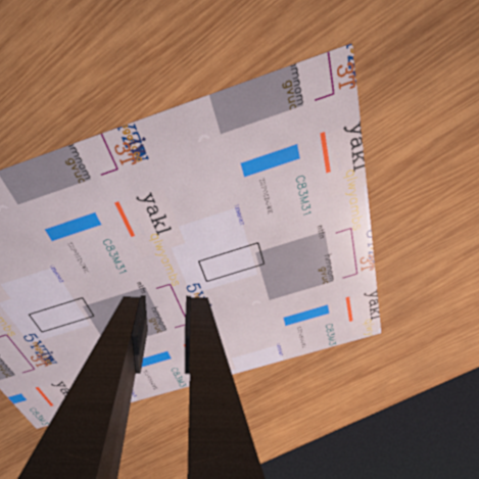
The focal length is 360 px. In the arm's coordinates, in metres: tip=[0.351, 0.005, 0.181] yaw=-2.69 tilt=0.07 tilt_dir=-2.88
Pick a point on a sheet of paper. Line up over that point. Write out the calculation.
Sheet of paper: at (160, 230)
Where the gripper would land: (167, 203)
Error right in the image ≈ -0.005 m
Error up in the image ≈ -0.019 m
Image right, in the arm's axes = (cos(yaw), sin(yaw)) = (cos(-2.69), sin(-2.69)) = (-0.900, -0.436)
Image up, in the arm's axes = (-sin(yaw), cos(yaw)) = (0.436, -0.900)
Move = error right · image right + error up · image up = -0.005 · (-0.900, -0.436) + (-0.019) · (0.436, -0.900) = (-0.004, 0.019) m
New position = tip + move = (0.351, 0.005) + (-0.004, 0.019) = (0.347, 0.024) m
Length of the move = √((-0.004)² + 0.019²) = 0.019 m
Already lined up (within 0.02 m)? 0.019 < 0.02, so yes
